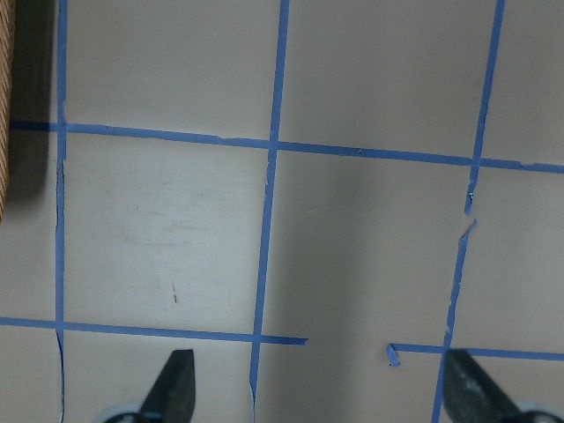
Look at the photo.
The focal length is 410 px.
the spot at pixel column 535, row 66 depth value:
46.9 cm
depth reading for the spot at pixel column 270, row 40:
45.5 cm
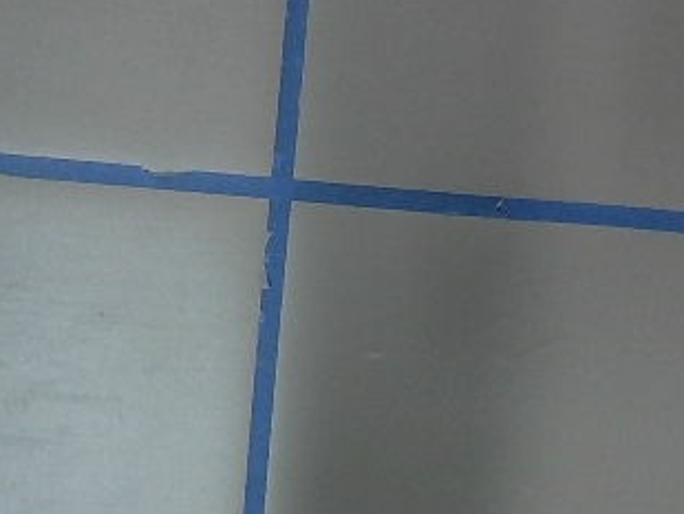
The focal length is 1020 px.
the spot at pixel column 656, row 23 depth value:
48.4 cm
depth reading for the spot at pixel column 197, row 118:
47.2 cm
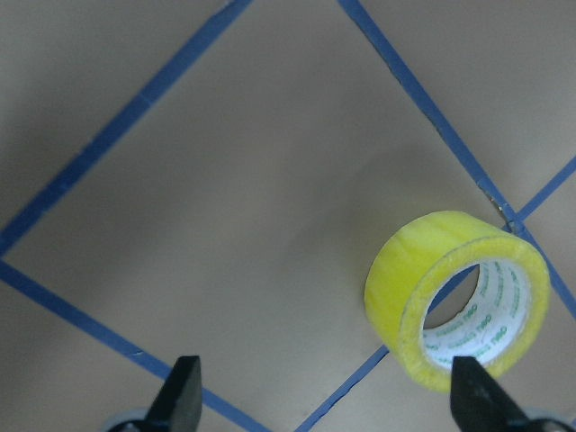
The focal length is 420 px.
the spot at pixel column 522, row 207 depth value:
30.5 cm
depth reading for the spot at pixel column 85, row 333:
24.7 cm
